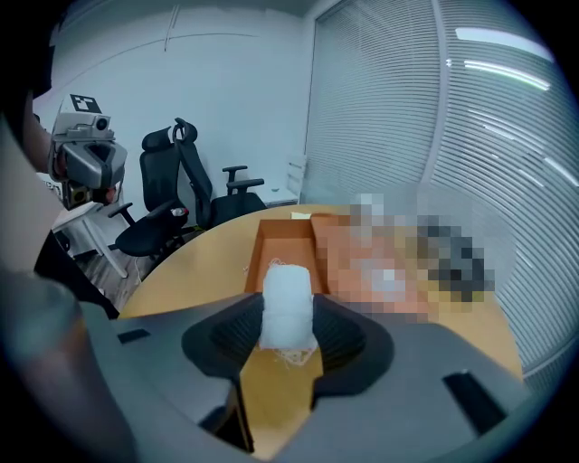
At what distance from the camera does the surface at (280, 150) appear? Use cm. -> The depth is 138.5 centimeters.
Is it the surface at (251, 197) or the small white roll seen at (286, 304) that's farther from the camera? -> The surface at (251, 197) sits farther back.
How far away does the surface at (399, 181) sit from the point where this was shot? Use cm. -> I'd say 58.0 centimeters.
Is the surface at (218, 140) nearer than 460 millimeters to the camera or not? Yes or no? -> No
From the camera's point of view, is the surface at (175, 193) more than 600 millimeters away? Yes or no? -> Yes
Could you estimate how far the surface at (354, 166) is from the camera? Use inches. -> It's roughly 32.4 inches from the lens.
